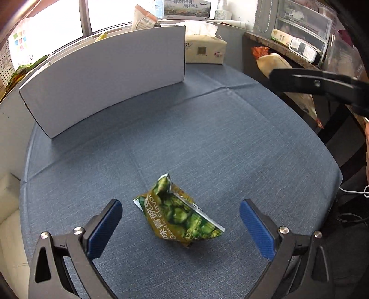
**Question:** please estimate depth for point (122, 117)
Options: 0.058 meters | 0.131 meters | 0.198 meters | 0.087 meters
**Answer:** 0.198 meters

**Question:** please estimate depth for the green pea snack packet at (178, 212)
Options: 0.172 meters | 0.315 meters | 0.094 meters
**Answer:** 0.094 meters

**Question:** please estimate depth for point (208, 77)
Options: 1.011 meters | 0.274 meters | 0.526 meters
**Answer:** 0.274 meters

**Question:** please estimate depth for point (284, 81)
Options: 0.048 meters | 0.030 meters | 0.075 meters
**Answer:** 0.075 meters

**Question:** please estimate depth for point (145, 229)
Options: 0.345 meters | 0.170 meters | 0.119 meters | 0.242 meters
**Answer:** 0.119 meters

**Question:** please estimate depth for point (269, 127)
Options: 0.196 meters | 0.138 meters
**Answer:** 0.196 meters

